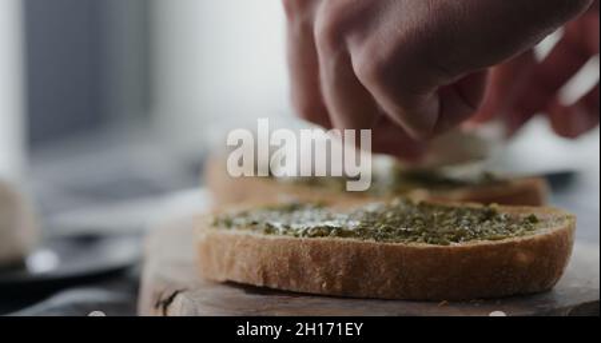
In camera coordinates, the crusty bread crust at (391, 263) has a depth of 51.9 centimetres.
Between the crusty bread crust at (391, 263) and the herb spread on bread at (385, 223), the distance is 3.7 centimetres.
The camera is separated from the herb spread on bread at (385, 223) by 55.3 centimetres.
